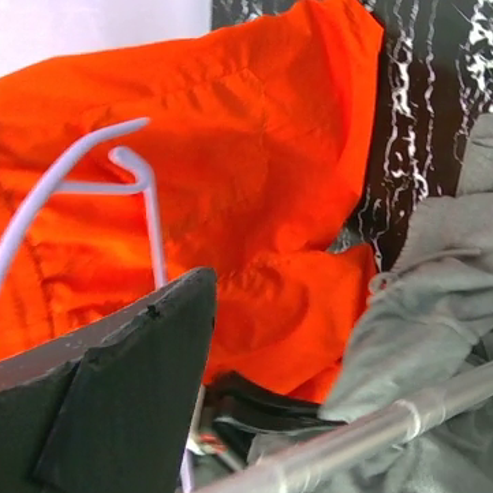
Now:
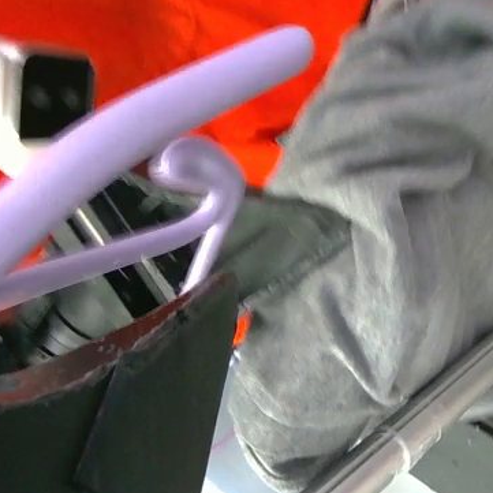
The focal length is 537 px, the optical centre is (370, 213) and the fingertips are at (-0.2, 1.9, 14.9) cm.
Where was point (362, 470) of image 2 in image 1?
[380, 422]
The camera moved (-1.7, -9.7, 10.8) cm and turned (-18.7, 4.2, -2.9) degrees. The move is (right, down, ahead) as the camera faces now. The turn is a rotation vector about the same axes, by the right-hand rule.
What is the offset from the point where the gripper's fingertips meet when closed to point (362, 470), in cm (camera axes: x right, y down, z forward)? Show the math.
Same point in image 1: (380, 422)
Lens distortion: small
Corrected for the turn = (380, 422) rotated by (18.7, -4.2, 2.9) degrees = (335, 237)
Shift in y = 237 - 470 = -233 px
Pixels from centre = 237 - 213 = 24 px
Depth = (focal length * move down - pixels from centre * move ahead) / shift = (537 * (-9.7) - 24 * 10.8) / (-233) = (-5208.9 - 259.2) / (-233) = -5468.1 / (-233) = 23.5 cm
Right of the camera = (x - centre x) * depth / focal length = (362 - 370) * 23.5 / 537 = -0.4 cm
Down from the camera = (y - centre y) * depth / focal length = (470 - 213) * 23.5 / 537 = 11.2 cm
Offset = (right, down, depth) - fingertips = (-0.4, 11.2, 23.5) - (-0.2, 1.9, 14.9) = (-0.2, 9.3, 8.6) cm
If I closed now, would that point be between the fingertips? no
